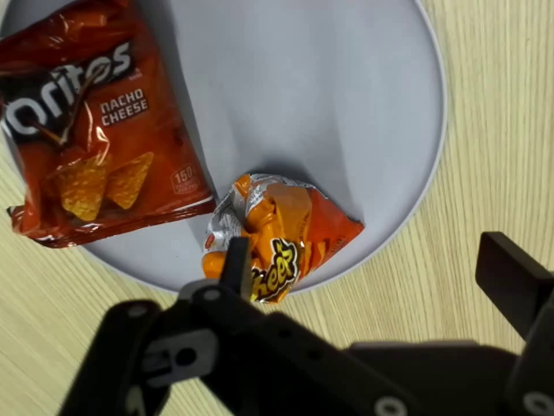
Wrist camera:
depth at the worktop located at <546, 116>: 0.267m.
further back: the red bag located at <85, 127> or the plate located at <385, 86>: The plate.
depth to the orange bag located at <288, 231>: 0.234m.
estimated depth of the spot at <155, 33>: 0.234m.
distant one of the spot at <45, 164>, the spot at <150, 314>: The spot at <45, 164>.
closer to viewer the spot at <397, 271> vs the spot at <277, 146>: The spot at <277, 146>.
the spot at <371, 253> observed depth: 0.306m.
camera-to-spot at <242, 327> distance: 0.097m.
